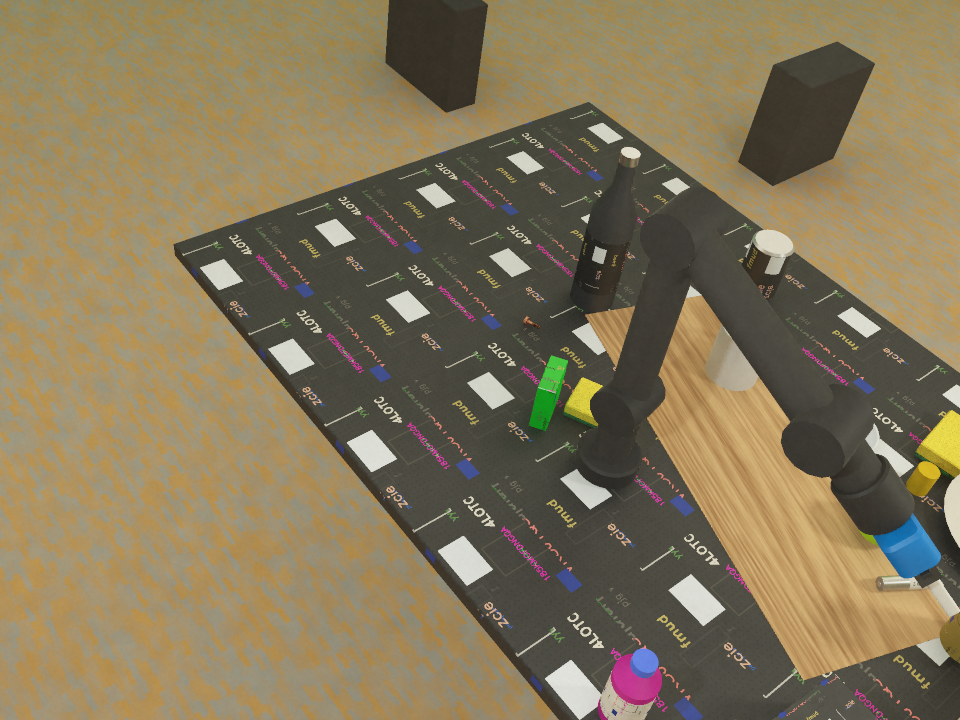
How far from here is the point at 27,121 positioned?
10.500 feet

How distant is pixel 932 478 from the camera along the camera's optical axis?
1.508 m

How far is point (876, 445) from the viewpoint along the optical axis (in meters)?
1.566

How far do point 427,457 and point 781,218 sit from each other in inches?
87.74

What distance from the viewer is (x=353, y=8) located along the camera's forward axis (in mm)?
3969

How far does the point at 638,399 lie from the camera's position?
1.363 metres

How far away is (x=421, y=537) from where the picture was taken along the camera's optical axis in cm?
137.7

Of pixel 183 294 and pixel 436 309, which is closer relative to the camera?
pixel 436 309

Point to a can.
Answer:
(768, 260)

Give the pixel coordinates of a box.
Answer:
[548, 393]

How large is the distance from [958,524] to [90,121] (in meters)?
2.806

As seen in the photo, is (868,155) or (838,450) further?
(868,155)

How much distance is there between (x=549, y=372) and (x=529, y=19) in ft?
9.621

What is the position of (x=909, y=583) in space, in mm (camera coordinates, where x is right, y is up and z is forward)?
(593, -308, 1399)

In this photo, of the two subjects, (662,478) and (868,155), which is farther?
(868,155)

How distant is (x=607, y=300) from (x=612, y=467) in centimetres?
37.2

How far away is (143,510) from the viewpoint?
2254 millimetres

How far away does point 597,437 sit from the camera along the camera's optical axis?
4.763ft

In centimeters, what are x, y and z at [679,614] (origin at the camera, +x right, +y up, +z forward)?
(26.4, -33.7, 134.3)
